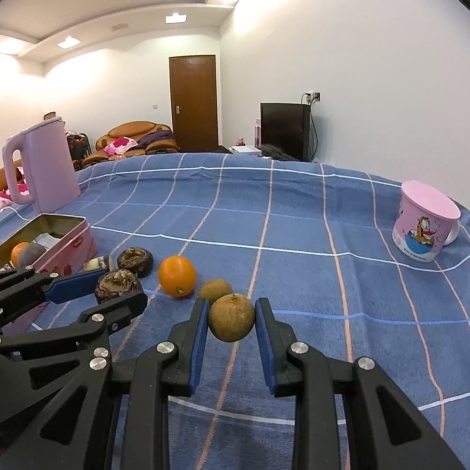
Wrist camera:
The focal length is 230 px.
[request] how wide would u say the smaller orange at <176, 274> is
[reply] I'd say 3.5 cm.
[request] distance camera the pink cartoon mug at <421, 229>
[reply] Close to 20.9 cm.
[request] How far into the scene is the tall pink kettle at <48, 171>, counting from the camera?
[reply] Around 36.4 cm.
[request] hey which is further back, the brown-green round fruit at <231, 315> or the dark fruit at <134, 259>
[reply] The dark fruit.
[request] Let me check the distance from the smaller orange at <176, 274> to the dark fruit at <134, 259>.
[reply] Looks like 6.2 cm.
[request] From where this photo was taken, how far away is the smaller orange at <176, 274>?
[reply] The depth is 19.2 cm.
